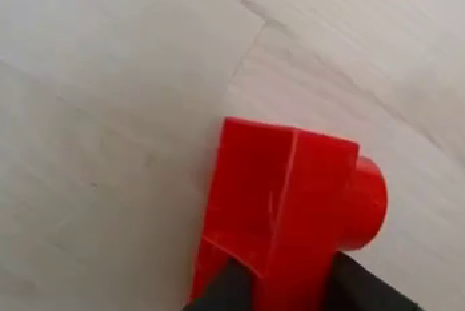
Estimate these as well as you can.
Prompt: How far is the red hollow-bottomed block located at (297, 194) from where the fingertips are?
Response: 28 mm.

